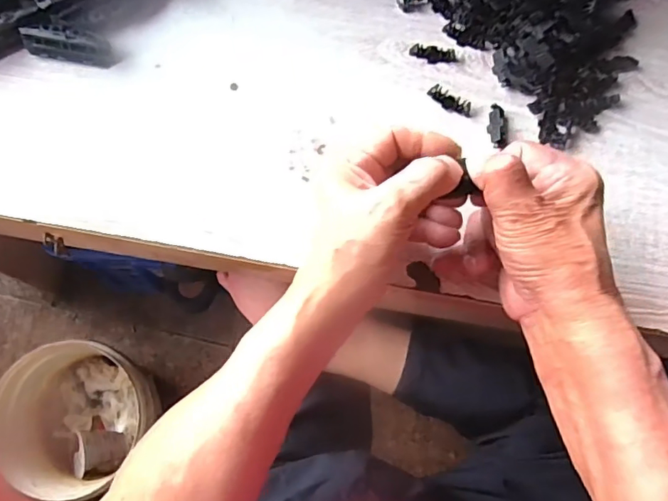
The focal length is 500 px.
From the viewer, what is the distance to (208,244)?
1.205ft

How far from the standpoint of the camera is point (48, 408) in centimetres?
88.1

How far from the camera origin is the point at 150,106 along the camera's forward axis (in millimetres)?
393

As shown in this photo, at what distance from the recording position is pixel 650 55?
1.486 feet

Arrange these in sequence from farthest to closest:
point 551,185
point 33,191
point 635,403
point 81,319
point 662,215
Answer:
1. point 81,319
2. point 662,215
3. point 33,191
4. point 551,185
5. point 635,403

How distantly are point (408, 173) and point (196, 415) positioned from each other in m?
0.197

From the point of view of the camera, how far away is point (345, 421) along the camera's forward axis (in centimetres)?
58.2

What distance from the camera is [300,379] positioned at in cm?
31.1

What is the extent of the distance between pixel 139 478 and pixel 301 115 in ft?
0.938

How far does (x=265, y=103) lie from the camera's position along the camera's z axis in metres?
0.401

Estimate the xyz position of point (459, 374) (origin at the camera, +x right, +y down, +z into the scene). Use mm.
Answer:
(131, 134, 555)

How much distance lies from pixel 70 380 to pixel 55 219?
71.4cm

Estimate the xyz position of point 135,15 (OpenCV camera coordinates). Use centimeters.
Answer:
(-16.2, -18.9, 39.7)

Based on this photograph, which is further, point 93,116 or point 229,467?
point 93,116

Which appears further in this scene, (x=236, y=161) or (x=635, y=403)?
(x=236, y=161)

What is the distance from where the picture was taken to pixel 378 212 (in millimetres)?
286

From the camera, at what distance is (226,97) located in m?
0.401

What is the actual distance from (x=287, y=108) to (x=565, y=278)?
23.2cm

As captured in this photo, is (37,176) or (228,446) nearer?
(228,446)

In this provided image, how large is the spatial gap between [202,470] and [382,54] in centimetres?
34.3

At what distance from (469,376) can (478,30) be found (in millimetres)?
334

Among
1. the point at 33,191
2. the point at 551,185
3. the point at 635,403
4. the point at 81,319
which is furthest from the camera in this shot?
the point at 81,319

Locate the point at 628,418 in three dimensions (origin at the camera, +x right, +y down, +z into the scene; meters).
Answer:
(0.153, 0.090, 0.286)
